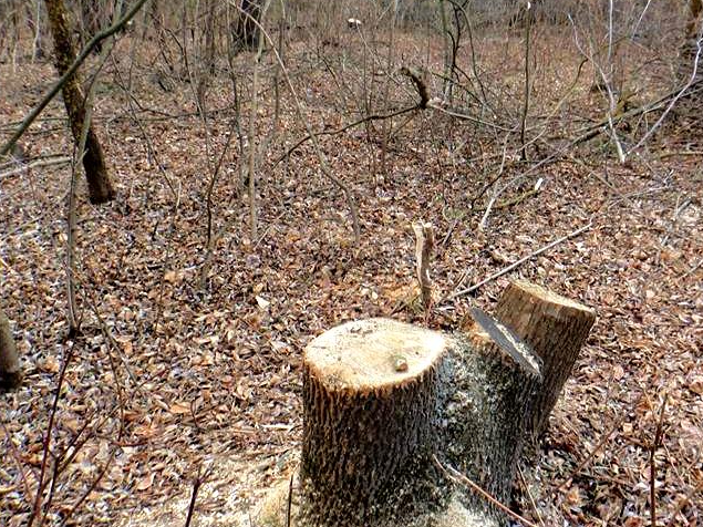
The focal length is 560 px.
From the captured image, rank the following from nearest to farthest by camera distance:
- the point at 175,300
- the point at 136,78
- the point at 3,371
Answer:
the point at 3,371, the point at 175,300, the point at 136,78

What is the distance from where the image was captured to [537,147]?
6147 mm

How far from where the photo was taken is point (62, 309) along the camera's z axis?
4004mm

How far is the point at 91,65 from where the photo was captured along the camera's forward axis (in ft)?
23.4

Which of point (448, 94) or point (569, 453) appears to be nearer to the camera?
point (569, 453)

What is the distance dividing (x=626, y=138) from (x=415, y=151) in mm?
2388

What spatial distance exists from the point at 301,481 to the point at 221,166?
14.0 ft

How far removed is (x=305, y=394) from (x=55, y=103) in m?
7.25

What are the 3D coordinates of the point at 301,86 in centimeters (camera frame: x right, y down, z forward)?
(-62, -227, 738)

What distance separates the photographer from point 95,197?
521 cm

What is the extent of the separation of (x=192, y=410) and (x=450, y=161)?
158 inches

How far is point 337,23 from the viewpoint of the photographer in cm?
600

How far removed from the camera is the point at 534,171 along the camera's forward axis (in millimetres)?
5687

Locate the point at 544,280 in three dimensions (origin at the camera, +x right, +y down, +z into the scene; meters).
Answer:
(1.44, 0.13, 4.06)

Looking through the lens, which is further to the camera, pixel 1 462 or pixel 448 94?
pixel 448 94

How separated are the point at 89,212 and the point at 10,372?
2.18 metres

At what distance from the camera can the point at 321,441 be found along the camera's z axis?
200 cm

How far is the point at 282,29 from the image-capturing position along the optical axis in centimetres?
496

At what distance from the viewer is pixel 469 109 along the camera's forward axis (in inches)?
260

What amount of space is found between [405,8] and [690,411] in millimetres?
5555

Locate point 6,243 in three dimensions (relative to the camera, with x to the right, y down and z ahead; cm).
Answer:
(-270, -16, 478)

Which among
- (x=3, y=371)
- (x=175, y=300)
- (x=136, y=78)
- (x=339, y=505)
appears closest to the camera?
(x=339, y=505)

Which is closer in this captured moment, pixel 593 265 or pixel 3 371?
pixel 3 371
